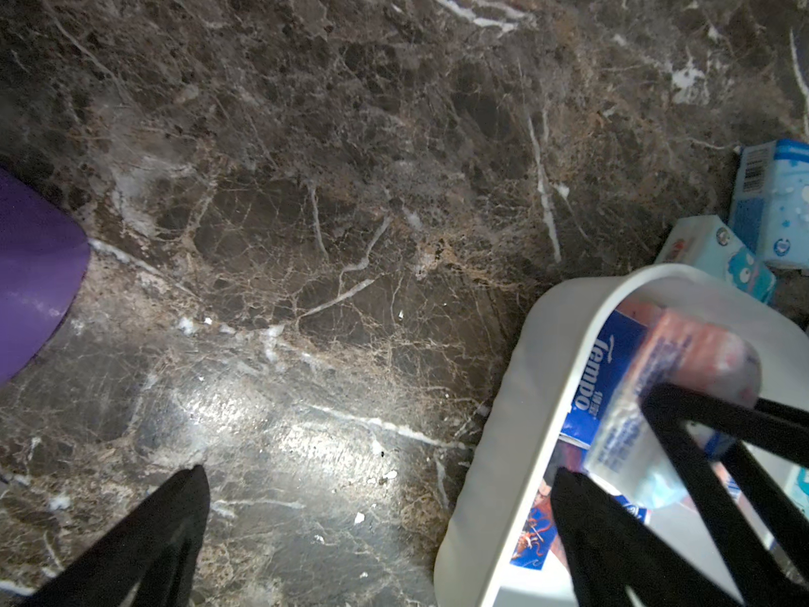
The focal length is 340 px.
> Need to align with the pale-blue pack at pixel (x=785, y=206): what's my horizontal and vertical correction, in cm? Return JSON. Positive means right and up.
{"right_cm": 25.1, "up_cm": 3.8}
